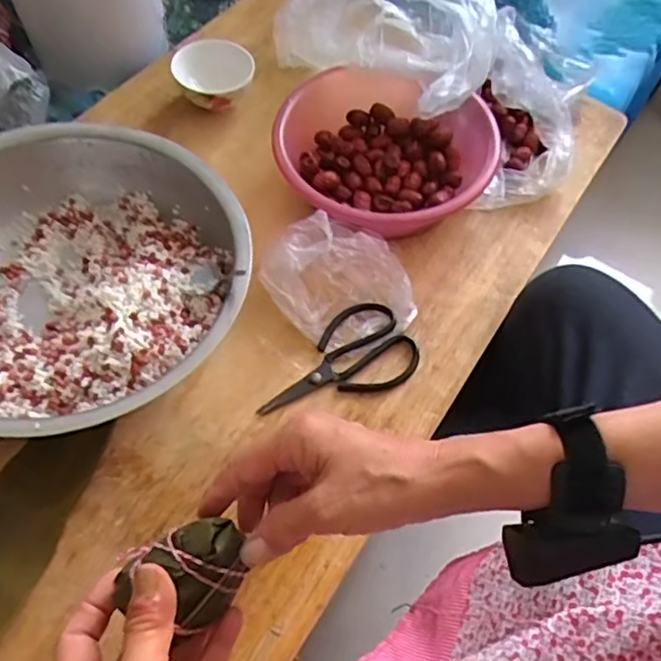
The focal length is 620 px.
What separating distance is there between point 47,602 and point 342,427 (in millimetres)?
291

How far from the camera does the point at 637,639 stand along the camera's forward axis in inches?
14.18

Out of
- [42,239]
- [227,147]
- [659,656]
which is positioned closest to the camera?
[659,656]

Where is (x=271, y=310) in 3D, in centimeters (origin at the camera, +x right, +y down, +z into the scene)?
(-5.9, -2.0, 61.9)

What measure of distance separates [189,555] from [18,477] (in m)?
0.253

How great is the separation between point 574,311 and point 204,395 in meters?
0.332

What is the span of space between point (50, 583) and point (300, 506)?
26.4 cm

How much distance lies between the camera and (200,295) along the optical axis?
0.553 meters

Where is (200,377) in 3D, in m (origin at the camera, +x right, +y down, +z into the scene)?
(-0.119, 0.043, 0.566)

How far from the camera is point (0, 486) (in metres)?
0.508

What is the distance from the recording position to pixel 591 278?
0.578 m

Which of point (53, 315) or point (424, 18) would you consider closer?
point (53, 315)

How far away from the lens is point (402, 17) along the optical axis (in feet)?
2.281

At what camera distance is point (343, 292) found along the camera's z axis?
1.986ft

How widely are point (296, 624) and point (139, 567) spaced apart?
0.183 metres

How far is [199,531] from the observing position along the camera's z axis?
0.344 m

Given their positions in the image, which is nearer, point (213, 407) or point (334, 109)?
point (213, 407)

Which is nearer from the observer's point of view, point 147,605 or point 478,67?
point 147,605

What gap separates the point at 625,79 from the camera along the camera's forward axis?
0.872m

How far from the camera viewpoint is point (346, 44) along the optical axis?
0.721 metres

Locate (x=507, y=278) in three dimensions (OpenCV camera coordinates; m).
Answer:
(0.185, -0.054, 0.643)

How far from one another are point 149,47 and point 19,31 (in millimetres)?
175

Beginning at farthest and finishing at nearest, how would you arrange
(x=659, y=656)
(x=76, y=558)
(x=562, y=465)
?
1. (x=76, y=558)
2. (x=659, y=656)
3. (x=562, y=465)
